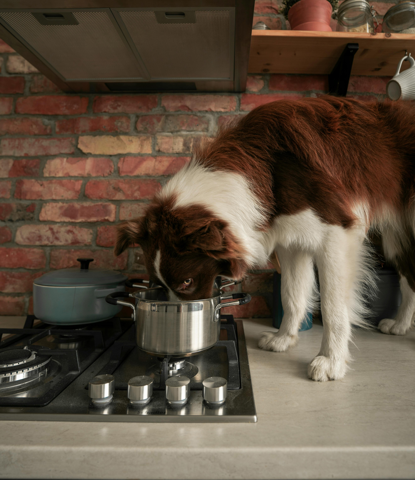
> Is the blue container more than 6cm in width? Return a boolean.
true
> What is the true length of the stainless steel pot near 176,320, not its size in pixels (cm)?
Maybe 25.8cm.
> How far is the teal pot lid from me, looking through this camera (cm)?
The camera is 86.4cm from the teal pot lid.
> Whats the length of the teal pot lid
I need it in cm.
around 21.8cm
